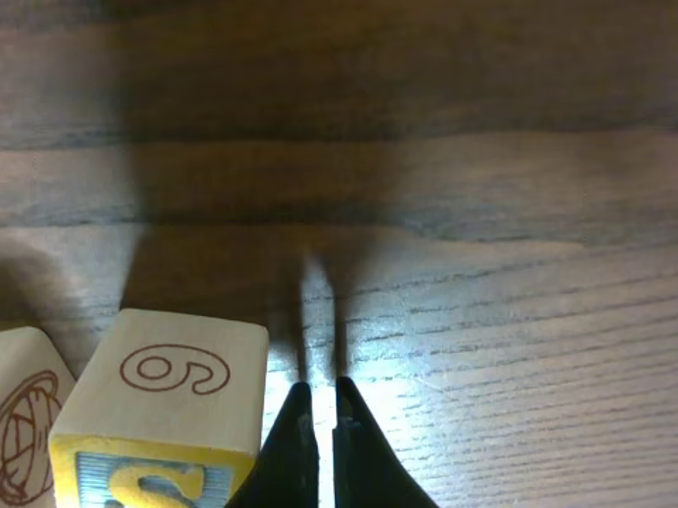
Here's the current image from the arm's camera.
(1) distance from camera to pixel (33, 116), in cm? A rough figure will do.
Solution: 7
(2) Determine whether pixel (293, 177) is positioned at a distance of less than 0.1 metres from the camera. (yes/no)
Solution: Yes
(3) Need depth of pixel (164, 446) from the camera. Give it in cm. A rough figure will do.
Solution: 7
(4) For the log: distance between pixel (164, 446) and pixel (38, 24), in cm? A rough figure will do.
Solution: 6
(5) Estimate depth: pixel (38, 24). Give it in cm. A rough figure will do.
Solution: 6
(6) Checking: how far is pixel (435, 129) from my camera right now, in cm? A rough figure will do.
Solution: 8
